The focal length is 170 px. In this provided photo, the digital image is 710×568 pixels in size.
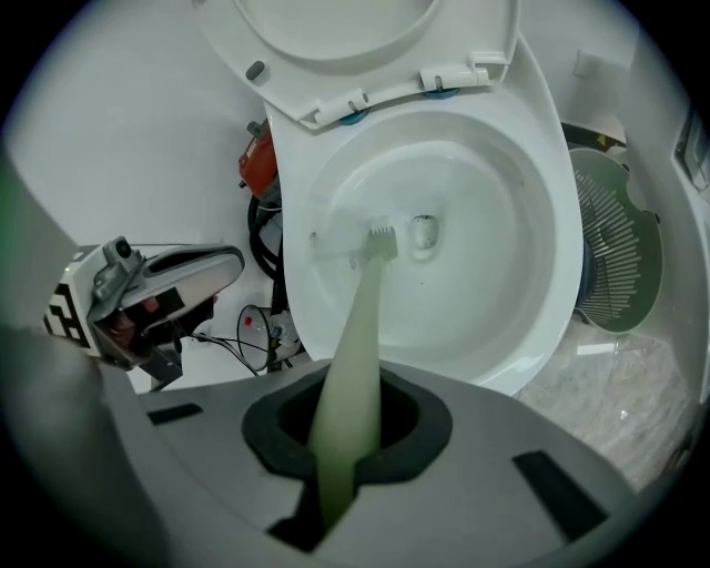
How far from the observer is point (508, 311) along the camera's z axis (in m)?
0.146

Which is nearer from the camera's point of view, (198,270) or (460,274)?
(198,270)

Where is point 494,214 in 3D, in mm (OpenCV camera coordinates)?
(206, -96, 195)

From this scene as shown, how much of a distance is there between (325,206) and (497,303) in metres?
0.302

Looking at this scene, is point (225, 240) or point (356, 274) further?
point (225, 240)

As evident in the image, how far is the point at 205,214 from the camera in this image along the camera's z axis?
1.568 ft

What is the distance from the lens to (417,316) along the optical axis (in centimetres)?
25.5

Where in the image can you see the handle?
(348, 377)

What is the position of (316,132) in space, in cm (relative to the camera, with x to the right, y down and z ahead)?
(-6.8, -27.0, 24.4)

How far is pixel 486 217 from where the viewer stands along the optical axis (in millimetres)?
211

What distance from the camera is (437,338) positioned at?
20.8cm

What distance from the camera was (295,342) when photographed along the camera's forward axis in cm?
60.4

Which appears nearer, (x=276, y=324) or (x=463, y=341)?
(x=463, y=341)

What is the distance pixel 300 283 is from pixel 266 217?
1.579ft

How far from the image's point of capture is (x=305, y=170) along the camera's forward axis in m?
0.250

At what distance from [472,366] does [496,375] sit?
2.7 centimetres

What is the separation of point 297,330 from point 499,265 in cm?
28.9

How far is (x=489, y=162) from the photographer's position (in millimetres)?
171
